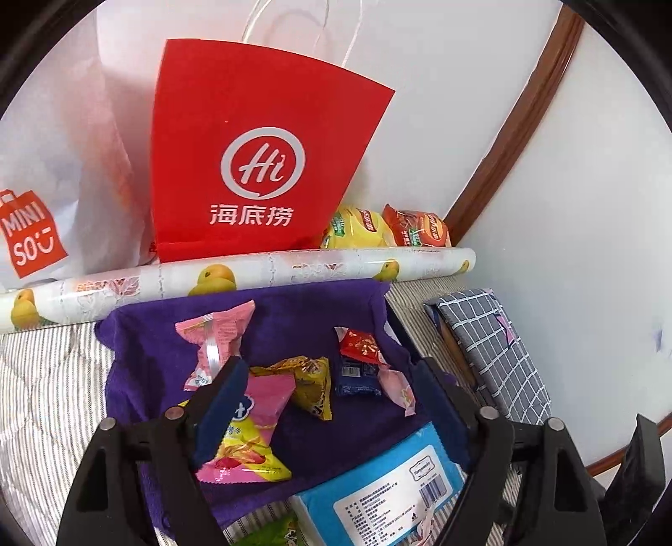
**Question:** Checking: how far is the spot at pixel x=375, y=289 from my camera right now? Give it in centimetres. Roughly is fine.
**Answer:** The spot at pixel x=375, y=289 has a depth from the camera of 36 centimetres.

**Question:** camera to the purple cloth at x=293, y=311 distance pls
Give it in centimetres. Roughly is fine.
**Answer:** From the viewpoint of this photo, the purple cloth at x=293, y=311 is 31 centimetres away.

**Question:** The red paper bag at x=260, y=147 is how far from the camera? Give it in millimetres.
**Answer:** The red paper bag at x=260, y=147 is at a depth of 208 millimetres.

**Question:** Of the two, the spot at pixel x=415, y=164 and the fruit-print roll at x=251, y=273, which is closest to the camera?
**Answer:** Depth-wise, of the spot at pixel x=415, y=164 and the fruit-print roll at x=251, y=273, the nearer is the fruit-print roll at x=251, y=273.

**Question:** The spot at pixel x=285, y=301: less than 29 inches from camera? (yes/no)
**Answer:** yes

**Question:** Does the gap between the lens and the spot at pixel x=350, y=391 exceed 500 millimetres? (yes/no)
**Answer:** no

